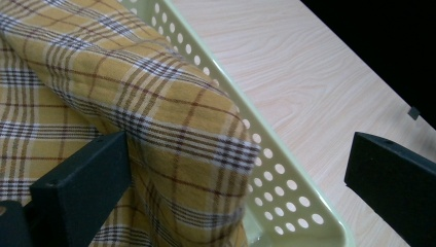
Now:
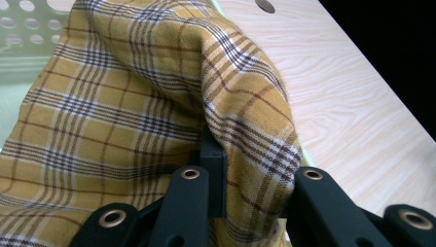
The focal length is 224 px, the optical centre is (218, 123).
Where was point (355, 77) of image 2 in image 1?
[321, 50]
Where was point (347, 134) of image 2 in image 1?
[319, 106]
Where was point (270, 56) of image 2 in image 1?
[234, 40]
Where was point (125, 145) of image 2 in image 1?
hidden
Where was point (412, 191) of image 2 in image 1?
hidden
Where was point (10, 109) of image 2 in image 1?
out of view
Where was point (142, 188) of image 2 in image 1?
hidden
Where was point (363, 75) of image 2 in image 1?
[329, 47]
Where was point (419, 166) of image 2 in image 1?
[391, 125]
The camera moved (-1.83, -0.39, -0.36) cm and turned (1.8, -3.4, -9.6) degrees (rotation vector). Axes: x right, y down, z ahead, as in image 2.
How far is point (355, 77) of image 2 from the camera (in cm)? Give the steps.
In image 1: (321, 50)
Lens distortion: small
With the camera's turn undone = (321, 50) rotated by (-1.8, 3.4, 9.6) degrees = (347, 75)
Shift in x = 347 - 355 = -8 px, too small to triangulate
Estimated depth ≈ 47.5 cm
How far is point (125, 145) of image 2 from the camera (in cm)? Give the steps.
In image 1: hidden, so can't triangulate
Estimated depth ≈ 10.3 cm
